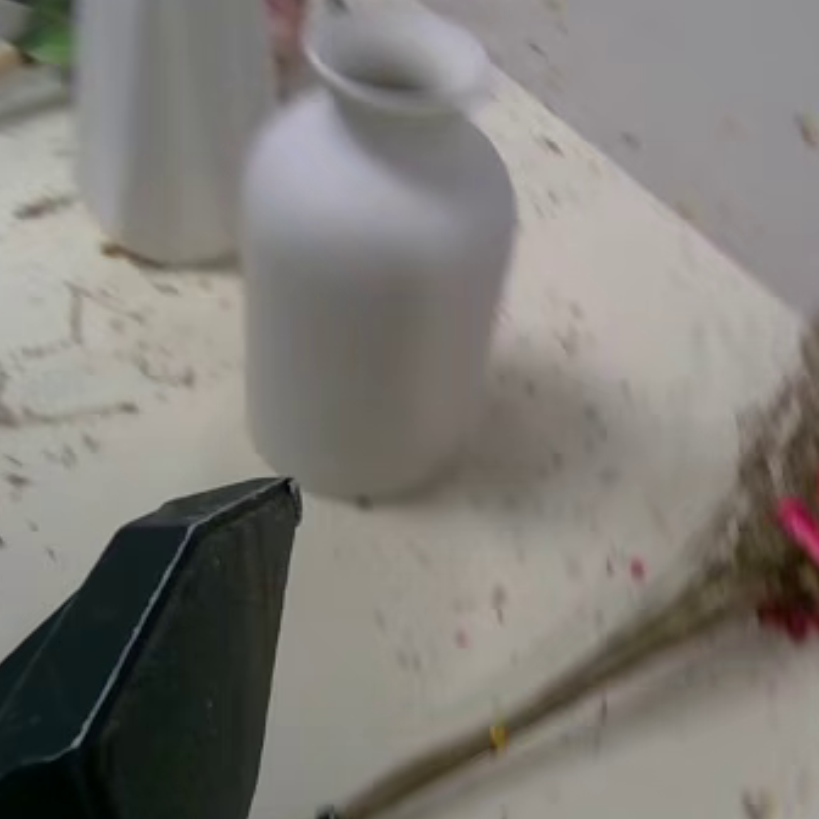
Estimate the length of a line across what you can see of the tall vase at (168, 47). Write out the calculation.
Real span: about 6.3 cm
Edges: (76, 47), (269, 47)
Span in the image = 269 - 76 = 193 px
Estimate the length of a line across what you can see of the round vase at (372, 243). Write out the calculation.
Real span: about 7.5 cm
Edges: (240, 243), (515, 243)
Span in the image = 515 - 240 = 275 px
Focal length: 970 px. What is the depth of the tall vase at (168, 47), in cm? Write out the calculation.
Distance from the camera = focal length * real span / span in the image = 970 * 6.3 / 193 = 31.7 cm
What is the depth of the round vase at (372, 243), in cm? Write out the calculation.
Distance from the camera = focal length * real span / span in the image = 970 * 7.5 / 275 = 26.5 cm
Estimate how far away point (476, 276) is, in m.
0.26
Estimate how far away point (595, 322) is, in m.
0.40
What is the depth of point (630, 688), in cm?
29.4
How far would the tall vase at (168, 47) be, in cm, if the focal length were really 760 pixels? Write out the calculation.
Distance from the camera = focal length * real span / span in the image = 760 * 6.3 / 193 = 24.8 cm
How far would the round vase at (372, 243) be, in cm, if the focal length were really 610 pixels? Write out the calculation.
Distance from the camera = focal length * real span / span in the image = 610 * 7.5 / 275 = 16.6 cm
